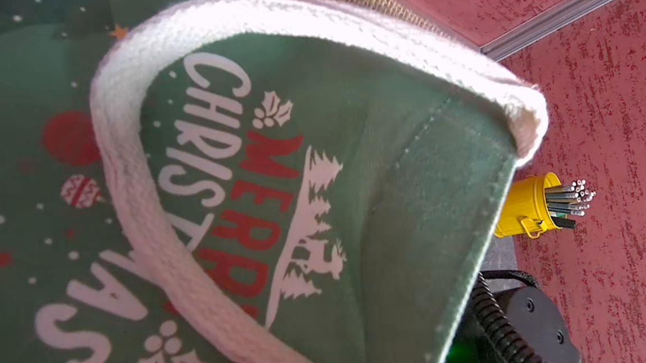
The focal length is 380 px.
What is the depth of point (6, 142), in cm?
13.1
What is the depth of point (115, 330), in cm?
12.2
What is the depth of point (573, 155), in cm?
75.1
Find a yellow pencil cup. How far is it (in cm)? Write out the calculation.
Location: (526, 219)
Edges: (525, 233), (530, 177)
Size in pixels = sqrt((530 - 525)^2 + (233 - 177)^2) = 56 px
Physical size ≈ 9.2 cm
Depth = focal length * physical size / size in pixels = 380 * 9.2 / 56 = 62.4 cm
